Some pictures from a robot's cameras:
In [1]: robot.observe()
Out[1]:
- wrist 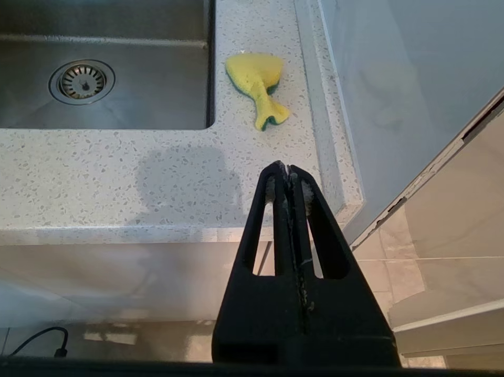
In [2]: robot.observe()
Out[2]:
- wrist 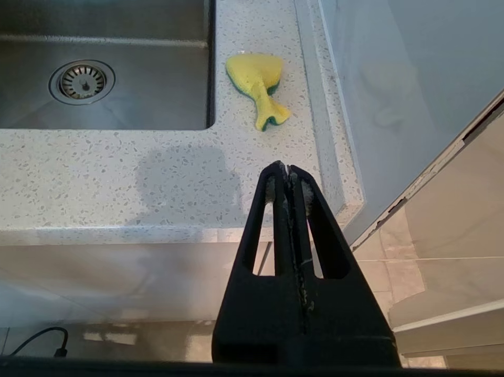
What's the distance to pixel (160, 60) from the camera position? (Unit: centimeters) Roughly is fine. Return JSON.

{"estimate_cm": 66}

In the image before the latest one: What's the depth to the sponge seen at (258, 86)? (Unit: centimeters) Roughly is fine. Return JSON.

{"estimate_cm": 34}

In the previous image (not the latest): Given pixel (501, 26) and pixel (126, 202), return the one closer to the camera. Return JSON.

{"estimate": "pixel (501, 26)"}

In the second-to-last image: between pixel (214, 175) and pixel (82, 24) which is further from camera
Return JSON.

{"estimate": "pixel (82, 24)"}

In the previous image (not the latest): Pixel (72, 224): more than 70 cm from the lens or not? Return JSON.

{"estimate": false}

